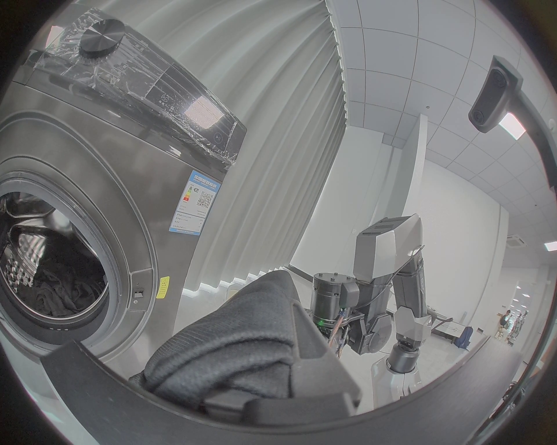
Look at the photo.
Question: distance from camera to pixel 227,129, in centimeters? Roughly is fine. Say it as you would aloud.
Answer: twenty-three centimetres

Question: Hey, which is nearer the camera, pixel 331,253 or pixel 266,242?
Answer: pixel 266,242

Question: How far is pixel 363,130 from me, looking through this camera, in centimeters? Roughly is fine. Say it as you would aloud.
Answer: two hundred thirty-four centimetres

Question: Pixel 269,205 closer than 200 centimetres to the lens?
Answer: yes

